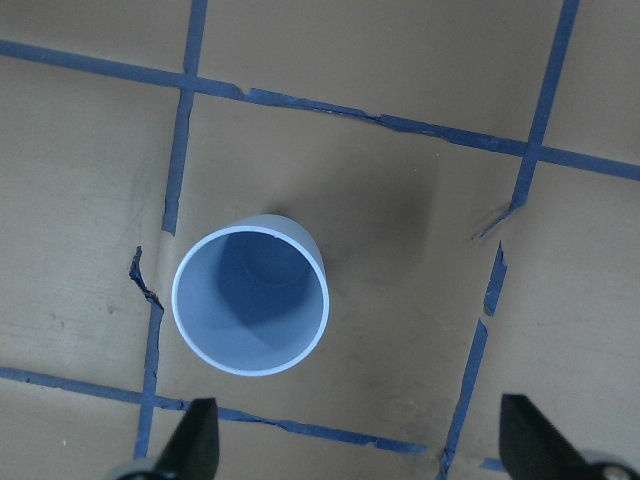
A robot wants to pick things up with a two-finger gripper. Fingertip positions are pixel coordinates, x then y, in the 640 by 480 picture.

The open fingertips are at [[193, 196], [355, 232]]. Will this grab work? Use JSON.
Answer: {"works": false, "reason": "slips"}

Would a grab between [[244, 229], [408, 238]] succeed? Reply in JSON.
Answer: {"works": false, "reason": "finger_hits_object"}

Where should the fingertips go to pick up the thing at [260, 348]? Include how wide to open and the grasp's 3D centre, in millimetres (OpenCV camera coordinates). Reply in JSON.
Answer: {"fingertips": [[213, 215], [330, 325]], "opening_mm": 90, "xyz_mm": [-29, 20, 258]}

